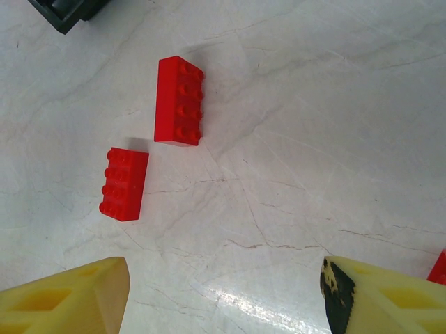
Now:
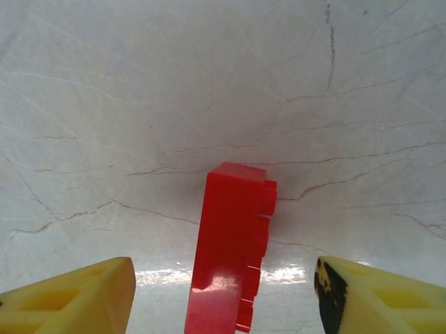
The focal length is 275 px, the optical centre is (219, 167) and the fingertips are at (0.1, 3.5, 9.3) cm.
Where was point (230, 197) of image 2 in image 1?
out of view
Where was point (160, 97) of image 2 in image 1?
[392, 178]
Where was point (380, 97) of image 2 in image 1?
out of view
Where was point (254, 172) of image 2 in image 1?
out of view
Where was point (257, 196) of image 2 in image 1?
out of view
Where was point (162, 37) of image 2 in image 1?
[407, 134]
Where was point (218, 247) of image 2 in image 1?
out of view
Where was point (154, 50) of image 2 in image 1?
[397, 142]
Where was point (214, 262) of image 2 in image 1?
out of view
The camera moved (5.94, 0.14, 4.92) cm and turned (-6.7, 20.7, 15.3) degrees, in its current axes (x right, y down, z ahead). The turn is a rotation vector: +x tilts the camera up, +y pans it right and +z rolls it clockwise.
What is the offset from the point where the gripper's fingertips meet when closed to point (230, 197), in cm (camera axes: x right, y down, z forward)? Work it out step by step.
In image 1: out of view, so can't triangulate
Depth by eye ≈ 9.2 cm
Right of the camera = (x - centre x) * depth / focal length = (230 - 219) * 9.2 / 275 = 0.4 cm
Down from the camera = (y - centre y) * depth / focal length = (197 - 167) * 9.2 / 275 = 1.0 cm
From the fingertips = (right, down, depth) - fingertips = (0.4, 1.0, 9.2) - (0.1, 3.5, 9.3) = (0.3, -2.5, -0.1) cm
Is that point where the fingertips would close? no
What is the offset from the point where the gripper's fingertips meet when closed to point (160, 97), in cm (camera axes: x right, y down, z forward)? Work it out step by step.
In image 1: (392, 178)
Lens distortion: small
Without the rotation = (392, 178) rotated by (6.7, -20.7, -15.3) degrees = (270, 118)
Shift in x = 270 - 160 = 110 px
Pixels from centre = 270 - 219 = 51 px
Depth = (focal length * move right - pixels from centre * move ahead) / shift = (275 * 5.94 - 51 * 4.92) / 110 = (1633.5 - 250.92) / 110 = 1382.58 / 110 = 12.6 cm
Right of the camera = (x - centre x) * depth / focal length = (160 - 219) * 12.6 / 275 = -2.7 cm
Down from the camera = (y - centre y) * depth / focal length = (97 - 167) * 12.6 / 275 = -3.2 cm
From the fingertips = (right, down, depth) - fingertips = (-2.7, -3.2, 12.6) - (0.1, 3.5, 9.3) = (-2.8, -6.7, 3.3) cm
Is that point where the fingertips would close? no
